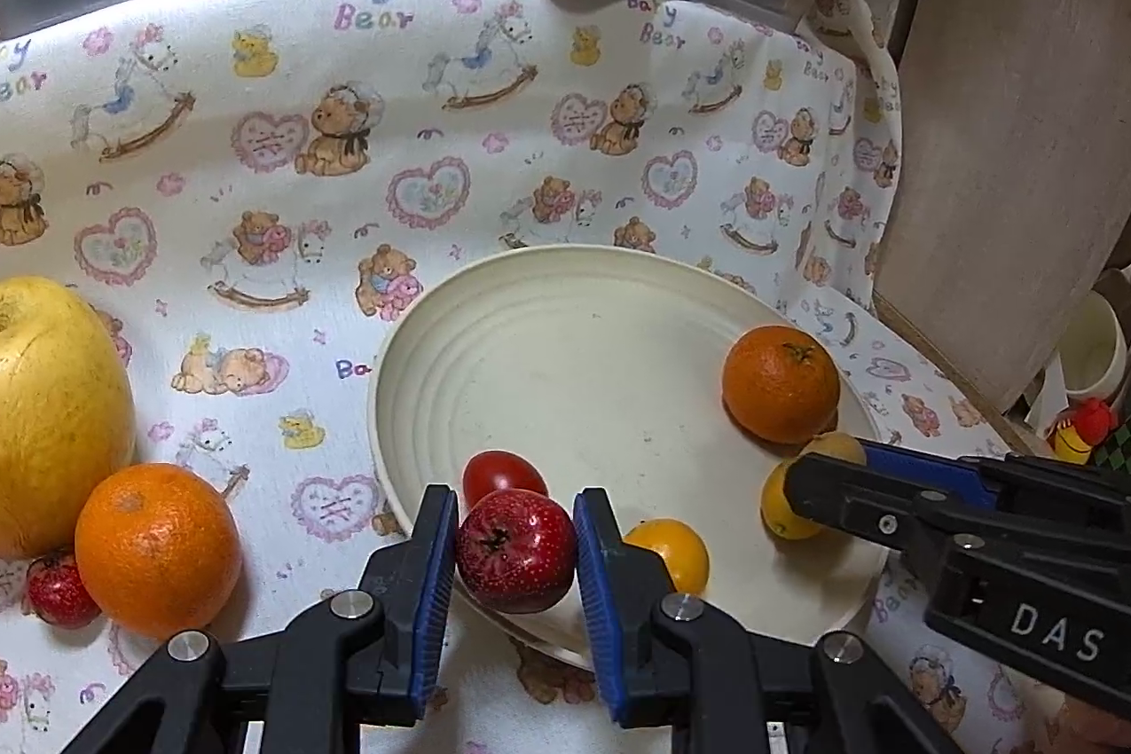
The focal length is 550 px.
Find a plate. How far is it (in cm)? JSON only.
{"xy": [578, 359], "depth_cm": 22.4}
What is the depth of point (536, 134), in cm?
22.3
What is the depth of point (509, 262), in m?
0.235
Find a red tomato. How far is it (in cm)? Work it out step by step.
Position in the image: (490, 472)
Endpoints: (462, 483), (535, 469)
Apparent span = √((535 - 462)² + (483 - 469)²) = 74 px
Actual span ≈ 2.2 cm
Depth = focal length × actual span / apparent span = 550 × 2.2 / 74 = 16.4 cm
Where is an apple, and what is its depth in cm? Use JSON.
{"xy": [514, 547], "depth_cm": 10.3}
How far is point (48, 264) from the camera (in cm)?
15.4
